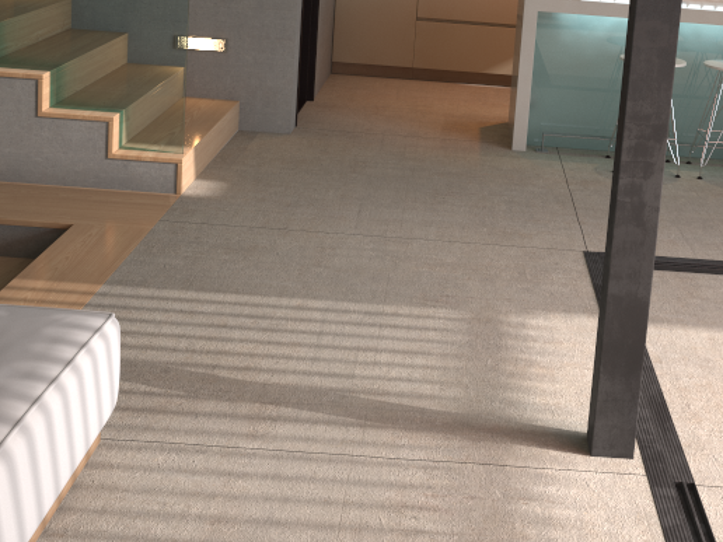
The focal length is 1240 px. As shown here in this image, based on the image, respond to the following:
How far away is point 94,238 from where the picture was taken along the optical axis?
5.20m

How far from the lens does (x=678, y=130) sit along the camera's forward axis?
23.5 ft

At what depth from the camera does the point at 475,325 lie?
4.48 metres

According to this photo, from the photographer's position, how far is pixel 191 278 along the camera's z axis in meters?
4.81

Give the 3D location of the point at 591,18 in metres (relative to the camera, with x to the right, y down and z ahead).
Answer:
(1.33, -1.45, 6.99)

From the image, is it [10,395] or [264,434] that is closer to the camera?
[10,395]

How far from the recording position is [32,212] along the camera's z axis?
5.50 metres

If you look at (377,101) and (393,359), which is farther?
(377,101)

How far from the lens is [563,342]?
437 centimetres

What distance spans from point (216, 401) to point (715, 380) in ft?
5.38

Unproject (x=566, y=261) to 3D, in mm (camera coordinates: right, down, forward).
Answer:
(863, -37, 5222)

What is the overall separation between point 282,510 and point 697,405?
146 cm

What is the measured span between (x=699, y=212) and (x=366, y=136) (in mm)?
2089

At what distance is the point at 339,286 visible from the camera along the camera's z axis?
4.80 m

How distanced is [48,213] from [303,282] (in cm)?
133

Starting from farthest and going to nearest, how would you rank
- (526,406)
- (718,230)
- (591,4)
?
1. (591,4)
2. (718,230)
3. (526,406)

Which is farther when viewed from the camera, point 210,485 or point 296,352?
point 296,352

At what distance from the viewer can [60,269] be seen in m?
4.84

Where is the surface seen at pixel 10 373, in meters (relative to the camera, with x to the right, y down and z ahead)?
(-0.79, 0.22, 2.97)

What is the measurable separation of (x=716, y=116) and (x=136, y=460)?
14.8 ft

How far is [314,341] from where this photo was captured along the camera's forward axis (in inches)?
169

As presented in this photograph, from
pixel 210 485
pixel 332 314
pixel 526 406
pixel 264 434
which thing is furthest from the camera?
pixel 332 314

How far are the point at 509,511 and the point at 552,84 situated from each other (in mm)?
4274
